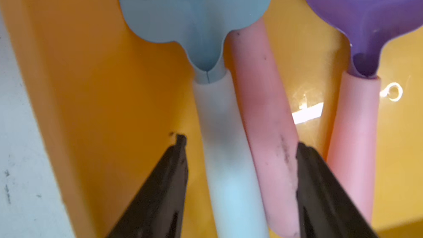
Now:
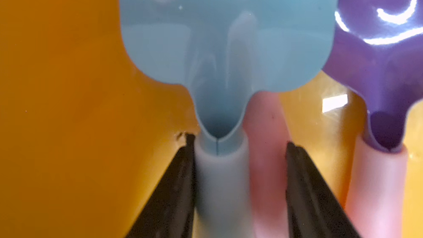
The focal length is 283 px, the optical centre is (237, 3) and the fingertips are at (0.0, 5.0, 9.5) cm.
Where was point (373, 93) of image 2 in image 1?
[356, 36]
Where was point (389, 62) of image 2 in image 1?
[368, 12]
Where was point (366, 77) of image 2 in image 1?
[351, 24]
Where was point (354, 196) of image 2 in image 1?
[341, 114]
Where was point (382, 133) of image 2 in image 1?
[362, 64]
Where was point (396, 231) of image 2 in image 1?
[372, 136]
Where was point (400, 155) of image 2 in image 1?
[376, 80]
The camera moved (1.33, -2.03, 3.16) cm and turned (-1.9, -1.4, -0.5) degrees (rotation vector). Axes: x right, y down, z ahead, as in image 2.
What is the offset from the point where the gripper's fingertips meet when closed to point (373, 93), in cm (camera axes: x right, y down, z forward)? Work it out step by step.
Match in image 1: (356, 36)
Lens distortion: small
Without the rotation = (356, 36) rotated by (1.9, 1.4, 0.5) degrees = (364, 28)
Parallax in y = 28 - 93 = -65 px
Pixels from centre = 28 - 3 = 25 px
Depth = (focal length × move down - pixels from centre × move ahead) / parallax = (283 × (-2.03) - 25 × 3.16) / (-65) = (-574.49 - 79) / (-65) = -653.49 / (-65) = 10.1 cm
Right of the camera ≈ 4.8 cm
Down from the camera ≈ 3.0 cm
From the fingertips = (right, down, depth) - fingertips = (4.8, 3.0, 10.1) - (0.0, 5.0, 9.5) = (4.8, -2.0, 0.6) cm
If I closed now, would that point be between the fingertips? maybe
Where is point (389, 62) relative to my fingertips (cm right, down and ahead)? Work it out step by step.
Match in image 1: (368, 12)
Lens distortion: small
Without the rotation = (368, 12) rotated by (1.9, 1.4, 0.5) degrees = (376, 4)
Parallax in y = 4 - 62 = -58 px
Pixels from centre = 4 - 3 = 1 px
Depth = (focal length × move down - pixels from centre × move ahead) / parallax = (283 × (-2.03) - 1 × 3.16) / (-58) = (-574.49 - 3.16) / (-58) = -577.65 / (-58) = 10.0 cm
Right of the camera ≈ 5.3 cm
Down from the camera ≈ 1.9 cm
From the fingertips = (right, down, depth) - fingertips = (5.3, 1.9, 10.0) - (0.0, 5.0, 9.5) = (5.3, -3.1, 0.5) cm
If I closed now, would that point be between the fingertips? no
